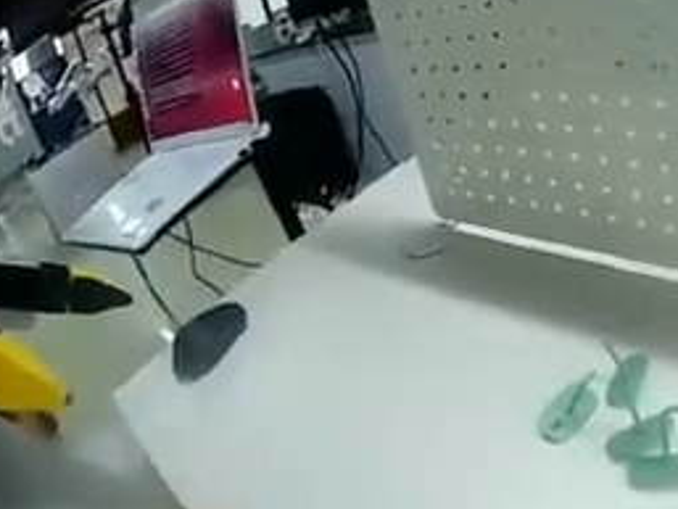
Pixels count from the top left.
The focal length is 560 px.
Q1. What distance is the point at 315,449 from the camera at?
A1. 15.8 inches

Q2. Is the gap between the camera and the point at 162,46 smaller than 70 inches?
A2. yes

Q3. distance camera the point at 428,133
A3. 20.5 inches

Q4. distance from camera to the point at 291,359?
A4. 19.9 inches

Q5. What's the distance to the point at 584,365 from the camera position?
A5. 14.0 inches

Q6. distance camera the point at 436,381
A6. 16.0 inches

